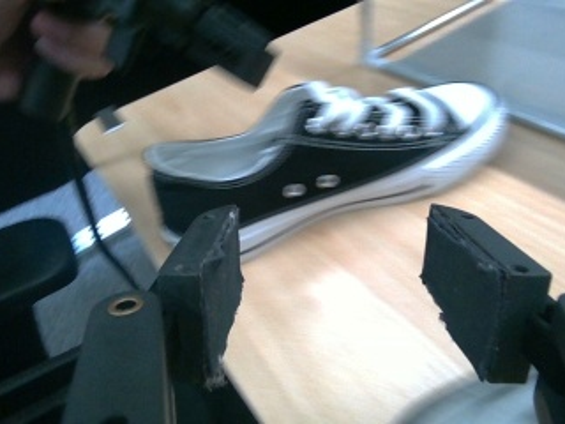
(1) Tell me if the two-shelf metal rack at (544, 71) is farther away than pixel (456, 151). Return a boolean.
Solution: true
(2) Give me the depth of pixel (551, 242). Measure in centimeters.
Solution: ~22.5 cm
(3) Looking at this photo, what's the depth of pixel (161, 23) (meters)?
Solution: ~0.180 m
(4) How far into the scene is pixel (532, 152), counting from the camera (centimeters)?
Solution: ~28.0 cm
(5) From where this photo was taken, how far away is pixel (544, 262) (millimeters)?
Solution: ~216 mm
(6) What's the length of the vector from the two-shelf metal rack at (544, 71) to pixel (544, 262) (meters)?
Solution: ~0.231 m
